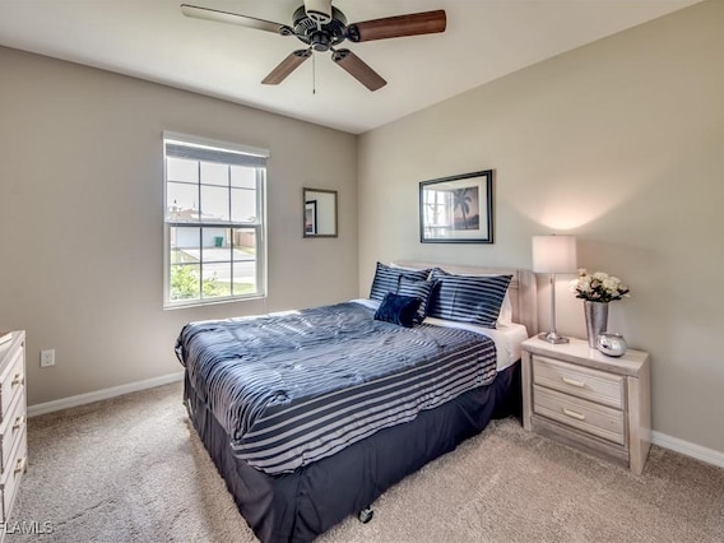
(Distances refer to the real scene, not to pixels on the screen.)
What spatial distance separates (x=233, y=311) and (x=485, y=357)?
252cm

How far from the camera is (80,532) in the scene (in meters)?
1.61

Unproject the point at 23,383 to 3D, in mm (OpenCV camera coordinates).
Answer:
(-1829, 604, 1970)

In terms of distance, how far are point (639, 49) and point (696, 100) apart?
50 cm

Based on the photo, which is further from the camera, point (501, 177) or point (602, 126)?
point (501, 177)

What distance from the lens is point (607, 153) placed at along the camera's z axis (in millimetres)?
2346

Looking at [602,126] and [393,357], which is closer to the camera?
[393,357]

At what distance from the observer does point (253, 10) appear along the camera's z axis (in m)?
2.14

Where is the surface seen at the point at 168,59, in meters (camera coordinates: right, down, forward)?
(-1.45, -1.60, 2.70)

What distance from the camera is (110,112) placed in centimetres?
292

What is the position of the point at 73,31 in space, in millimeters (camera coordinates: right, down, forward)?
(-1895, -1583, 2378)

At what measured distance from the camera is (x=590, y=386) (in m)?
2.05

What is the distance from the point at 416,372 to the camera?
187cm

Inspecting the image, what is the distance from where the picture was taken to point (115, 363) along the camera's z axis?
9.89ft

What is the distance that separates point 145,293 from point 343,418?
2.45m

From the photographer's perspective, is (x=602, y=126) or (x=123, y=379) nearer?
(x=602, y=126)

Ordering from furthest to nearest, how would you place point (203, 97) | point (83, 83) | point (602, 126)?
point (203, 97), point (83, 83), point (602, 126)

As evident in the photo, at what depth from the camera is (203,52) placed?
8.53 ft

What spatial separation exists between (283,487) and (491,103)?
3.17m

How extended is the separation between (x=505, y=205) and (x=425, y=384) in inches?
72.3

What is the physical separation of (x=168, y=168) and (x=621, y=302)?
378 cm

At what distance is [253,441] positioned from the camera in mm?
1365

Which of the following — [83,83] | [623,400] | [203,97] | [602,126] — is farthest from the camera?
[203,97]
